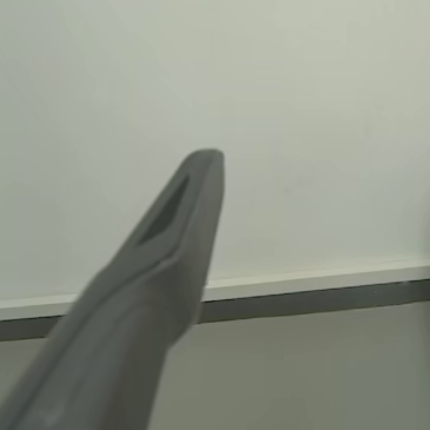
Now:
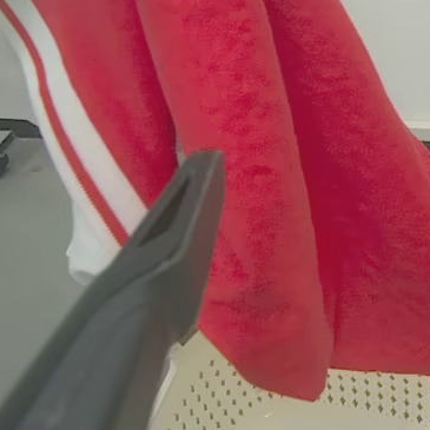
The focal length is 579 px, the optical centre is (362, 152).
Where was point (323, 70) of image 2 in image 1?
moved
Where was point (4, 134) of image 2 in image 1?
out of view
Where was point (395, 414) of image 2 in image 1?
out of view
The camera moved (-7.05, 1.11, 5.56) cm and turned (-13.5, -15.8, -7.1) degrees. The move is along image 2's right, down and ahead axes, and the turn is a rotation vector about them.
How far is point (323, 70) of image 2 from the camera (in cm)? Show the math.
Same point in image 1: it moved, so can't triangulate
Depth by eye ≈ 17.7 cm
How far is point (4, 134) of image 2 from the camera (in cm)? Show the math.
Same point in image 1: out of view, so can't triangulate
Depth by eye ≈ 87.4 cm
